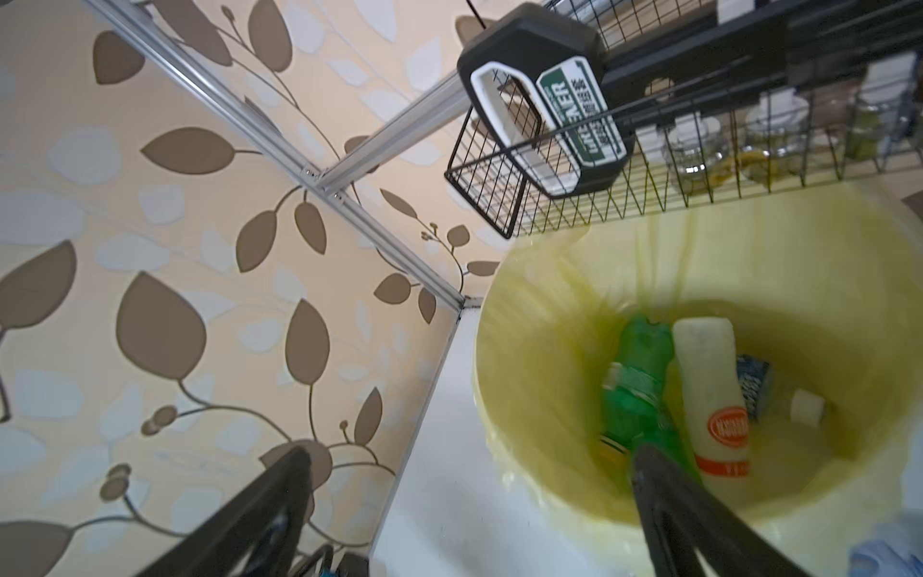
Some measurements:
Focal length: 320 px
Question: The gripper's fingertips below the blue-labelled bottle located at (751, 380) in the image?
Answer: Yes.

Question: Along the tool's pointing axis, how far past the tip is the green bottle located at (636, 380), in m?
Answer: Something like 0.204 meters.

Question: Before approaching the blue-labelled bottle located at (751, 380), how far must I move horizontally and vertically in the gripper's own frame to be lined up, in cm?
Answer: The gripper should go 28.8 centimeters right and 14.4 centimeters down.

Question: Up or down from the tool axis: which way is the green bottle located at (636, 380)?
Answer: For pointing at the green bottle located at (636, 380), the required vertical shift in the gripper frame is down.

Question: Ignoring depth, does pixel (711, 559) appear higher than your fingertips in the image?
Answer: No.

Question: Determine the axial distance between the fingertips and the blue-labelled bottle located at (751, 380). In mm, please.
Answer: Roughly 195 millimeters ahead of the tips.

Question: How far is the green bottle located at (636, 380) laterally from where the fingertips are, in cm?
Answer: 17.7 centimeters right, approximately.

